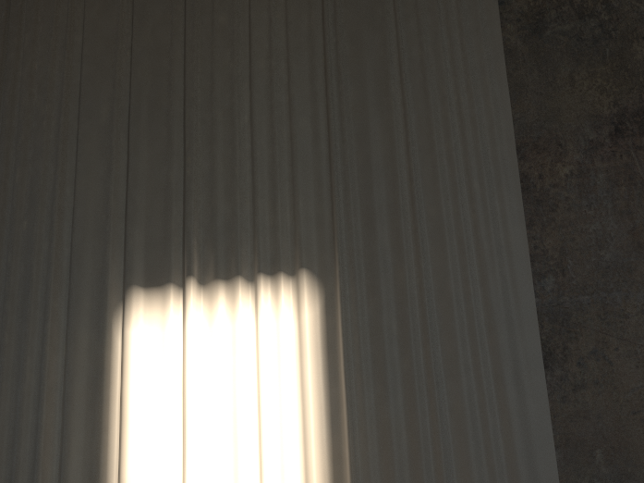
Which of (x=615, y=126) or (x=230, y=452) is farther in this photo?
(x=615, y=126)

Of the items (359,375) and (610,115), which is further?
(610,115)

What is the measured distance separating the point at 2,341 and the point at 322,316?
118 inches

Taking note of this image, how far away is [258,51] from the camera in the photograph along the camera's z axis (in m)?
8.35

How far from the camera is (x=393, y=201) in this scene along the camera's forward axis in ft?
24.4

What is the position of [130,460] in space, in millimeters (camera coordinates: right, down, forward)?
(-1629, 1840, 6659)

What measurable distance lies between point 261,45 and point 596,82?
10.3ft

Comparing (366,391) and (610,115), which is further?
(610,115)

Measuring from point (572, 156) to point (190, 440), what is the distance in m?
4.18

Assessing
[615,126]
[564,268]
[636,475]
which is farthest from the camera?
[615,126]

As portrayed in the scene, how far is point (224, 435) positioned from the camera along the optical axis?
6.70 m

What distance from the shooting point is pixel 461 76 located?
25.9 feet

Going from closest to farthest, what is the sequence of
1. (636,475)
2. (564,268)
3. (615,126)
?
(636,475), (564,268), (615,126)

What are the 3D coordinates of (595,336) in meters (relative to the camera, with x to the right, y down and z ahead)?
(2.25, 0.79, 6.80)

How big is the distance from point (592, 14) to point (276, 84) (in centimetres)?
299

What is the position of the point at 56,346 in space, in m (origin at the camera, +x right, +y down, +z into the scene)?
(-2.44, 0.95, 7.32)

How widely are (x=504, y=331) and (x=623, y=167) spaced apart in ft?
6.18

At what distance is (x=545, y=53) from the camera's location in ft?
26.5

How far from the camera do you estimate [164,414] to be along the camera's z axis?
6.82 m

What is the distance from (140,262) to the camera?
752 cm

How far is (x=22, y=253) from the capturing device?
25.5ft

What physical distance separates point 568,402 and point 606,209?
1.76 m

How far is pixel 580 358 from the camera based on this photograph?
22.1 feet
